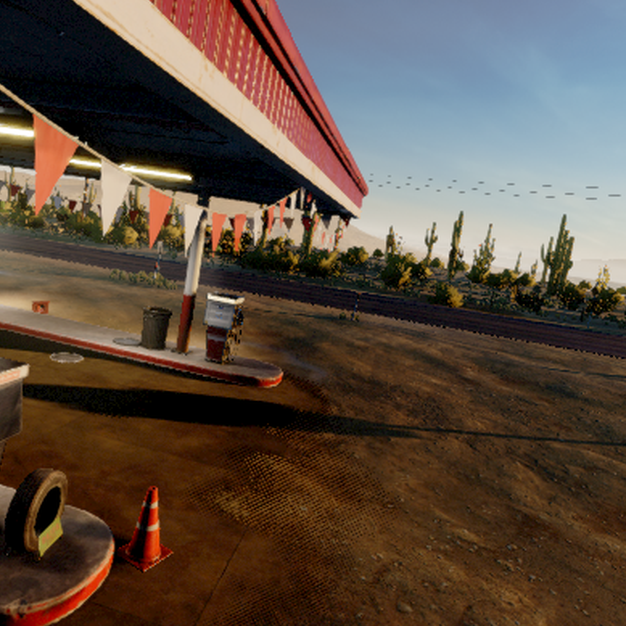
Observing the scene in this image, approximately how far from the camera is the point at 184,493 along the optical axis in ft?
21.6

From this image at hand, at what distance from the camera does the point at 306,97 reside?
15.0 feet

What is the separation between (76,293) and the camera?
17132 mm

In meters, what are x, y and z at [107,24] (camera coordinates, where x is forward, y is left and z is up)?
(1.67, 0.72, 1.00)

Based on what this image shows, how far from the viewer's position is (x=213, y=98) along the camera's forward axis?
268cm

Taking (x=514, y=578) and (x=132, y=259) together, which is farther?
(x=132, y=259)

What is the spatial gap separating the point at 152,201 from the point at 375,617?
4.32m

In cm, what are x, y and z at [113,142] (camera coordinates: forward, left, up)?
(742, 302, 258)

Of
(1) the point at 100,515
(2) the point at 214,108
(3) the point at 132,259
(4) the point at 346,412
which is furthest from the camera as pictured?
(3) the point at 132,259

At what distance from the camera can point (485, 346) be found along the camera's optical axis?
18.9 meters

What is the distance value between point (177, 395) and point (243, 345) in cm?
473

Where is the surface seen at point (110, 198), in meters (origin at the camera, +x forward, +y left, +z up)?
(2.54, 1.04, 0.59)

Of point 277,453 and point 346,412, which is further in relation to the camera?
point 346,412

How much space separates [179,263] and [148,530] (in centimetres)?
2783

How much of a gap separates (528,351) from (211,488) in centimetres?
1516

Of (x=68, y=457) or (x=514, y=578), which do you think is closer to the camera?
(x=514, y=578)

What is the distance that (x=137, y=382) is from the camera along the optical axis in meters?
10.1

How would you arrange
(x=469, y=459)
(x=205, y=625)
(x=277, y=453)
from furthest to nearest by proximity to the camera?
(x=469, y=459) > (x=277, y=453) > (x=205, y=625)

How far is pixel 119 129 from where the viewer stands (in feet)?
19.8

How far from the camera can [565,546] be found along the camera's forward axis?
22.8 feet

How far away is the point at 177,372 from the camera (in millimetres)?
11144

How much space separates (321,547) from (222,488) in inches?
61.3

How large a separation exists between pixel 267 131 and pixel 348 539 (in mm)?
4730
